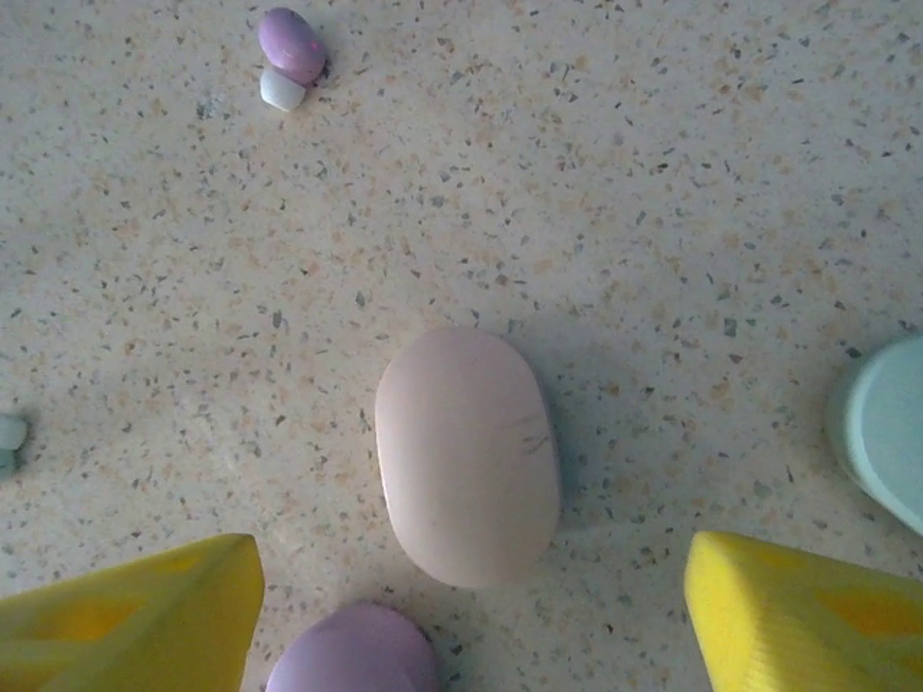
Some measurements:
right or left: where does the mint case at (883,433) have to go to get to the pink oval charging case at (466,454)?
left
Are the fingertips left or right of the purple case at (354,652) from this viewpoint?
right
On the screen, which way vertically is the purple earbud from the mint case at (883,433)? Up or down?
up
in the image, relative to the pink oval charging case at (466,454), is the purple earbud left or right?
left
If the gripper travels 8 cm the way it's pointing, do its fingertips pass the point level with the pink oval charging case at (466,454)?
yep
